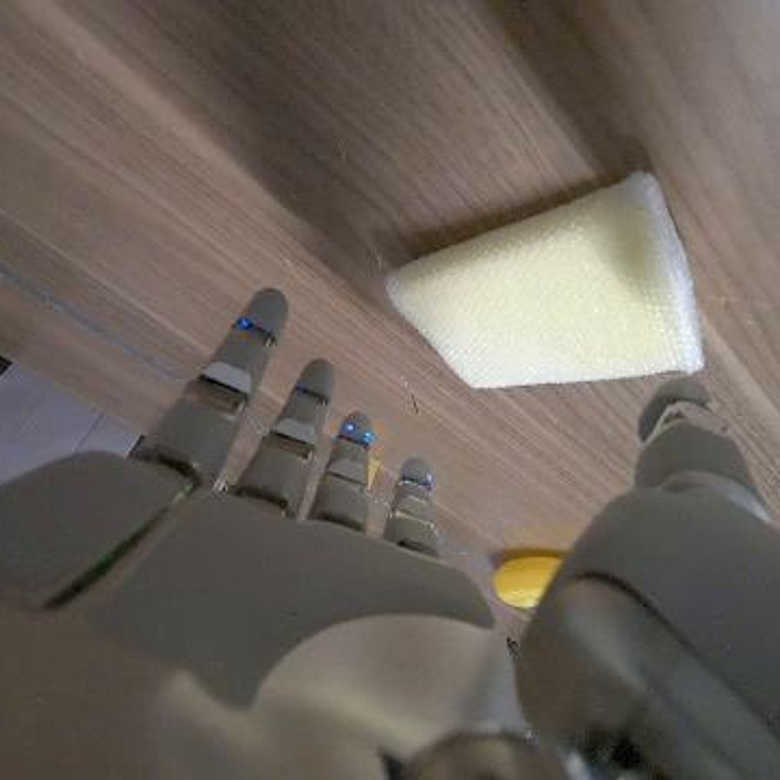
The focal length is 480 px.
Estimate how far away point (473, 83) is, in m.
0.142
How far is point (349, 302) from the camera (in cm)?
24.7
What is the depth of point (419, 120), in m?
0.157
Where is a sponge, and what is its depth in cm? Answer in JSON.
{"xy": [547, 304], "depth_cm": 17.3}
